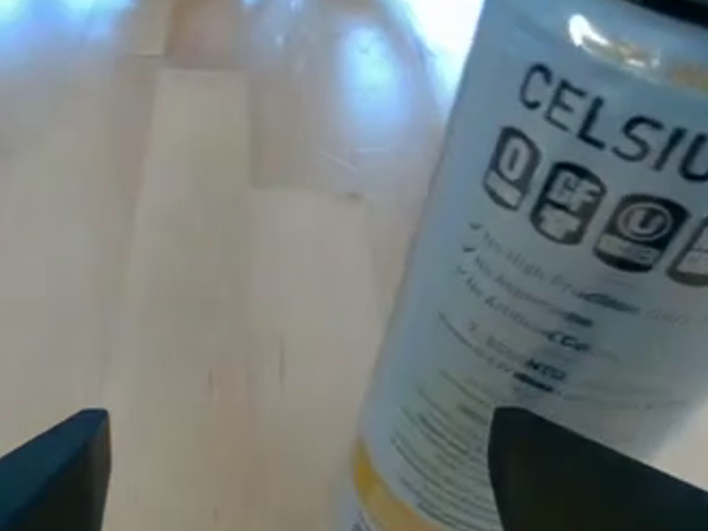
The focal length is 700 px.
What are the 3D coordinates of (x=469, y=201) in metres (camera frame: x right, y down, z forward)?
(0.017, -0.010, 0.117)

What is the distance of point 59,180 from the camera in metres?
0.289

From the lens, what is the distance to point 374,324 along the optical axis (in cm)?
25.6

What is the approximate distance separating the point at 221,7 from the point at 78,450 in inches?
15.42

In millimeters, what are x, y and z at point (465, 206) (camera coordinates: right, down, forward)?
(17, -9, 118)

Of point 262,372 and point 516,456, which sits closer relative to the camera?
point 516,456

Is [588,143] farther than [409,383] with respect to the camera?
No

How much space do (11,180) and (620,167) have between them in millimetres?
262

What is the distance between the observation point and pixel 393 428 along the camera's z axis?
5.95 inches

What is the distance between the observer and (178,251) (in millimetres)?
267

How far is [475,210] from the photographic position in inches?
4.55

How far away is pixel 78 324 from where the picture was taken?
0.763 ft

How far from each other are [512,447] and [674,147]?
0.043 m

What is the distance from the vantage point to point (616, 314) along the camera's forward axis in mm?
109

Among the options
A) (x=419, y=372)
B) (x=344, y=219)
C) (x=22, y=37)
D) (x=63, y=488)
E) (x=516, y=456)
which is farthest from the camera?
(x=22, y=37)

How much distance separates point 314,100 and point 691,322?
280 millimetres

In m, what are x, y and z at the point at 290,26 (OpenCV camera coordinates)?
(-0.039, -0.139, 0.420)

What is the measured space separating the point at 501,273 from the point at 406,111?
0.863 ft

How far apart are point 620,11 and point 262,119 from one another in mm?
267

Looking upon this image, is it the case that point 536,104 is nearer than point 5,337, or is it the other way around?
point 536,104

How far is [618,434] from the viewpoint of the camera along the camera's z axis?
0.126 metres

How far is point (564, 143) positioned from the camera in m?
0.098

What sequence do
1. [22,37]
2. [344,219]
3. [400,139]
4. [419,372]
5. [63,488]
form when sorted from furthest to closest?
[22,37] → [400,139] → [344,219] → [419,372] → [63,488]
